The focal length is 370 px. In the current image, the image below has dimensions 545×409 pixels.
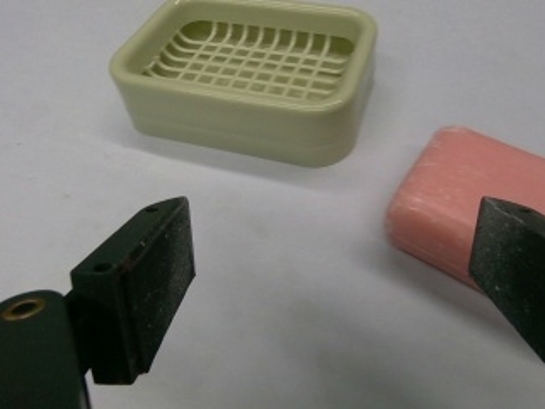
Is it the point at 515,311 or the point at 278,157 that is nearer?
the point at 515,311

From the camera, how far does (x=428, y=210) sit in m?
0.12

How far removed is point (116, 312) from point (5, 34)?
29.8 centimetres

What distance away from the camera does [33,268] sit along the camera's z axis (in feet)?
0.53

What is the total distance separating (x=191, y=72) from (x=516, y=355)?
0.19 m

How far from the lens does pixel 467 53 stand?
8.29 inches

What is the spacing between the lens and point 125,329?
0.214 feet

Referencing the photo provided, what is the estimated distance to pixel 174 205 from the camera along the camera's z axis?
8.6cm

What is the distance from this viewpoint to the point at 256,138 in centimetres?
17.1

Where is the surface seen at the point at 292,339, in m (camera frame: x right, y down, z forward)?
(0.007, 0.048, 0.131)

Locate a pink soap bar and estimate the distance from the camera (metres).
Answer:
[504, 174], 0.125 metres

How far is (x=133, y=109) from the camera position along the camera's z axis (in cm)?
18.8

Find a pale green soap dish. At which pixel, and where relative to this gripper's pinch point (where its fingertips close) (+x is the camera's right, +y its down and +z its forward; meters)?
(251, 75), offset (-0.028, -0.075, 0.086)

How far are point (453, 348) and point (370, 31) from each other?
146 millimetres

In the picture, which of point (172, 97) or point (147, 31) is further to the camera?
point (147, 31)

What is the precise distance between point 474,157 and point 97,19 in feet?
0.89

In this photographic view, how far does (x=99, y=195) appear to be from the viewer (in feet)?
0.59

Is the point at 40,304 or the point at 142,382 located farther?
the point at 142,382

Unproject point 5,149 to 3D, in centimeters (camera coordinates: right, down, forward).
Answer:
(-14.0, -2.9, 20.5)
